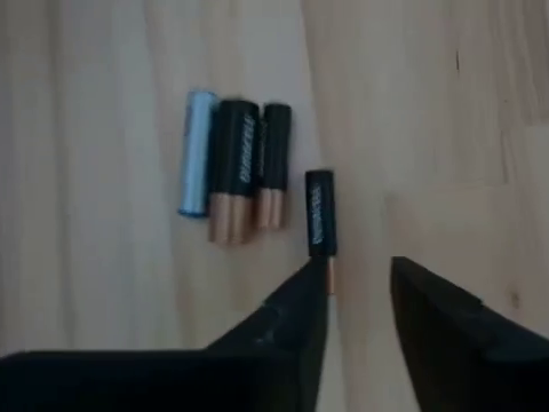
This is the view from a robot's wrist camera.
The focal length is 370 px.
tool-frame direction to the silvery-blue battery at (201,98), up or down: up
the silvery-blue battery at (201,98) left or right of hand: left
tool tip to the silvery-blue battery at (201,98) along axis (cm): 3.5
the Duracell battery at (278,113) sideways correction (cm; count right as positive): -2.5
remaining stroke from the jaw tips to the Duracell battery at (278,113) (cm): 3.3
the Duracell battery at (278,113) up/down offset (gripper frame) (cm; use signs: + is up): 4.2
